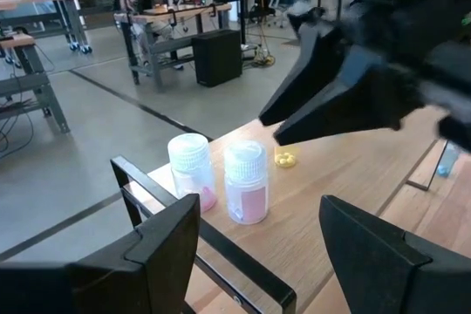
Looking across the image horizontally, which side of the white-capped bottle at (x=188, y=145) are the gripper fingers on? right
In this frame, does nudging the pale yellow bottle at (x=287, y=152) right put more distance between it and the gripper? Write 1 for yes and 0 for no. 1
